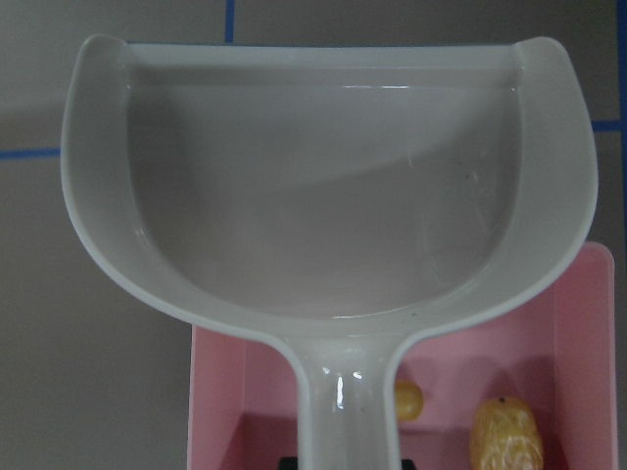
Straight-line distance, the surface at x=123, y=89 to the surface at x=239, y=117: 6.0 cm.
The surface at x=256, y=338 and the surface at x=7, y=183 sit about 54.3 cm from each other.
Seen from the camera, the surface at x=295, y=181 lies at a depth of 22.0 cm.
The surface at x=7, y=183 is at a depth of 55.6 cm.
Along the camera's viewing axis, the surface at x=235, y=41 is 50.8 cm out.
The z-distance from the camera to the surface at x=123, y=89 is 22.5 cm.
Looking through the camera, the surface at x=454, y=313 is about 17.4 cm away.
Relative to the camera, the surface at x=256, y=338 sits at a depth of 15.8 cm.
